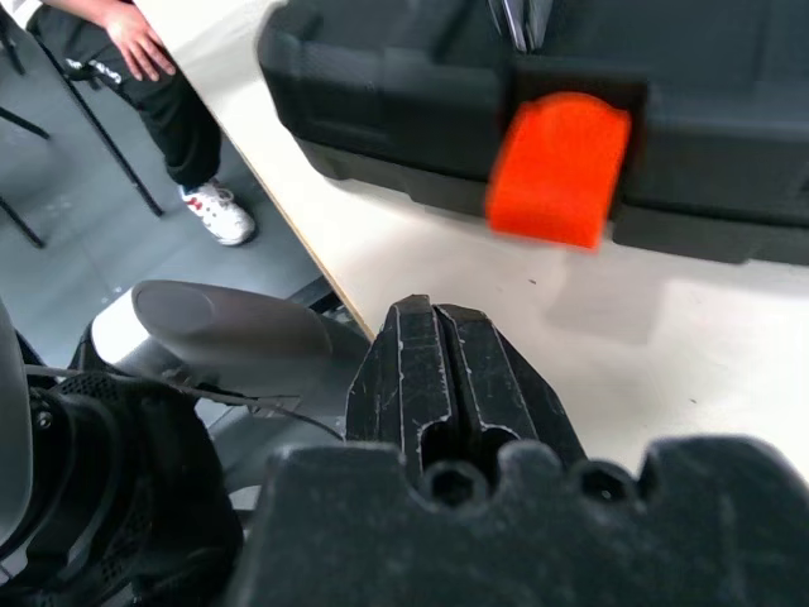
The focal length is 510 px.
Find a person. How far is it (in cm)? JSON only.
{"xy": [140, 76], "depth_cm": 92.4}
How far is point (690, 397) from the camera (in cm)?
15.0
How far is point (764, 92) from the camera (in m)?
0.115
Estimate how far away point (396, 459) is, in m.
0.060
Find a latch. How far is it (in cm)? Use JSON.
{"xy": [559, 166], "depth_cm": 12.1}
